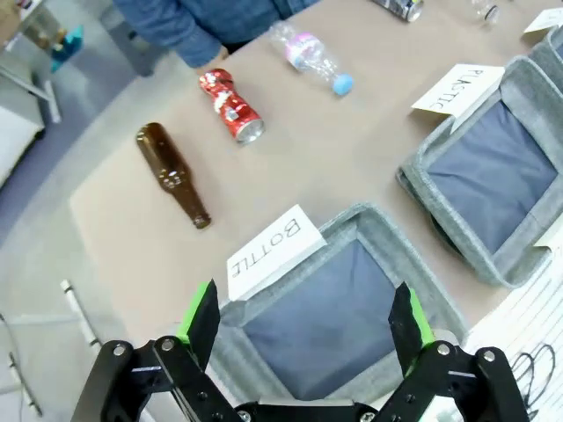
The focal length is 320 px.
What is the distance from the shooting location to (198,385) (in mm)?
81

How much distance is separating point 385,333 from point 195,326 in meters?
0.339

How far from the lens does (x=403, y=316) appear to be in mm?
123

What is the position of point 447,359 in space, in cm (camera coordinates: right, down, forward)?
(5.7, 4.7, 8.8)

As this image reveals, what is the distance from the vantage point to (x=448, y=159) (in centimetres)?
41.4

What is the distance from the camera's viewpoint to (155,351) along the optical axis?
0.096 m

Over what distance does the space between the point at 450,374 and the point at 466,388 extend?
12mm

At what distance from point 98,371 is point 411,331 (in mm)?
112

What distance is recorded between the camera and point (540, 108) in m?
0.363

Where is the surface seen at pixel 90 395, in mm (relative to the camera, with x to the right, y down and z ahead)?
(-53, 51, 72)

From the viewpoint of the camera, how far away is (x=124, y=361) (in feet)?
0.287

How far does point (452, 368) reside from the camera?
8.5 centimetres

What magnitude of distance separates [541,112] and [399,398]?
21.26 inches

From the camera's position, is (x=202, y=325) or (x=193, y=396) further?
(x=202, y=325)

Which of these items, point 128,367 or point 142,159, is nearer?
point 128,367

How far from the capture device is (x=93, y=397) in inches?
2.79
